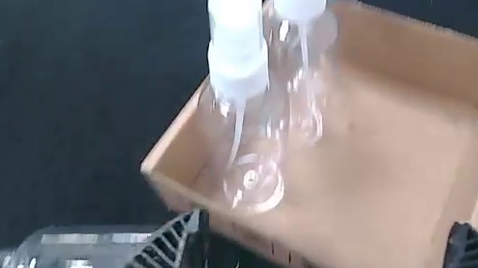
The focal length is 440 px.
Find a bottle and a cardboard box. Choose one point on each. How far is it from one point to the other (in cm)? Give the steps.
Bottle: pixel (241, 106), depth ≈ 18.8 cm
Cardboard box: pixel (406, 165), depth ≈ 26.4 cm
Offset in the image plane ≈ 10.2 cm
Depth offset = 26.4 - 18.8 = 7.6 cm
Distance = sqrt(offset in the image plane^2 + depth offset^2) = sqrt(10.2^2 + 7.6^2) = 12.7 cm
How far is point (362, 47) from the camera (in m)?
0.28
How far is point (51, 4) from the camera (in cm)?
33.6
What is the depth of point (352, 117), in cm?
28.1
